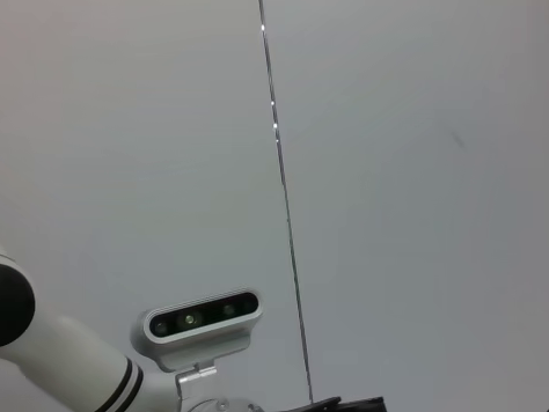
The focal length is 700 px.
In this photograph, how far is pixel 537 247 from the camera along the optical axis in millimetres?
925

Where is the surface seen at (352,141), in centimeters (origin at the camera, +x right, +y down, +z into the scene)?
(10.1, -8.3, 89.9)

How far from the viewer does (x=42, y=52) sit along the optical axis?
2.797ft

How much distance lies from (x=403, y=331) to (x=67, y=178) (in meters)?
0.459

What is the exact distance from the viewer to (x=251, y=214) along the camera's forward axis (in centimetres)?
87.8

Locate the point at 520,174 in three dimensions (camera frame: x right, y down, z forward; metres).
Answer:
(0.326, -0.042, 0.926)

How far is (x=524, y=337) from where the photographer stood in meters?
0.917

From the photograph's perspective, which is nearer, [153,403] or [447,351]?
[153,403]

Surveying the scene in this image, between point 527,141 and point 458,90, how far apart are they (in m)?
0.116

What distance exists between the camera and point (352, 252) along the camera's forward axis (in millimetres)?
893

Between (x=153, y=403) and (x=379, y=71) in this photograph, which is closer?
(x=153, y=403)

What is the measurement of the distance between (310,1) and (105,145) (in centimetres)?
31.6

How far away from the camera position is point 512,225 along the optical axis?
3.025 ft

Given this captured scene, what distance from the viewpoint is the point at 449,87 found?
0.920m

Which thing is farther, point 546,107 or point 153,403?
point 546,107

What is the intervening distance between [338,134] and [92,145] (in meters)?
0.306

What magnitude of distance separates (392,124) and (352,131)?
0.053 meters

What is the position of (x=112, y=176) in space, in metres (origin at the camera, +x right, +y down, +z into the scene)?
(-0.196, -0.036, 0.857)

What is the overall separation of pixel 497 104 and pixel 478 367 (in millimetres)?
346

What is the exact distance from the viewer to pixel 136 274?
0.856 m

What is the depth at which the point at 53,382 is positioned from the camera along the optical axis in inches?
21.31
